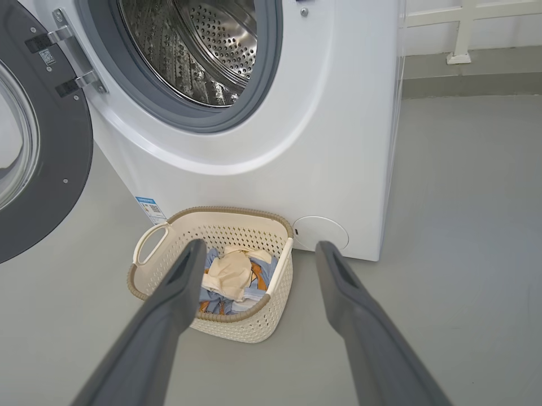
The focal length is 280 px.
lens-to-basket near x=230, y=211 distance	53.8 centimetres
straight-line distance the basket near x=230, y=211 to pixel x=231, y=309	17.7 centimetres
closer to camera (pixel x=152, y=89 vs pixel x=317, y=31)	pixel x=317, y=31
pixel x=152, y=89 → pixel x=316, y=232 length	38.3 centimetres
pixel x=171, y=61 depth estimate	52.8 centimetres
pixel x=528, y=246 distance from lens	49.4 centimetres
